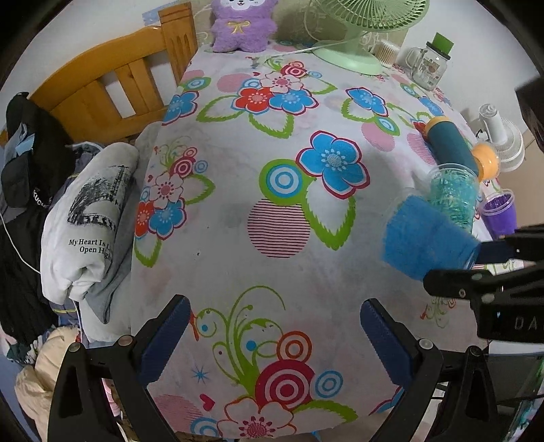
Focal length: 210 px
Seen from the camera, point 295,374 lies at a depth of 15.0cm.
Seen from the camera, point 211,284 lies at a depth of 17.1cm.
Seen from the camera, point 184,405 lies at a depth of 13.1cm.
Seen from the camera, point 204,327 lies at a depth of 15.9cm.
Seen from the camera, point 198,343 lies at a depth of 15.4cm.
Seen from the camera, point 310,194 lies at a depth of 20.5cm.
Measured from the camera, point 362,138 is 23.8cm away.
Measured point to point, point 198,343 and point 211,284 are 5.4cm apart.
